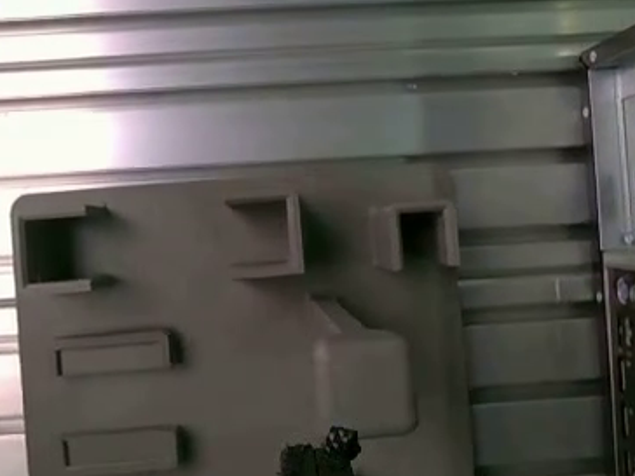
* **the grey holder tray seen at (222, 302) z distance from camera:** 339 millimetres
* **the spot at pixel (67, 415) distance to camera:** 334 millimetres
* **camera-to-spot at pixel (611, 161) distance:** 351 millimetres
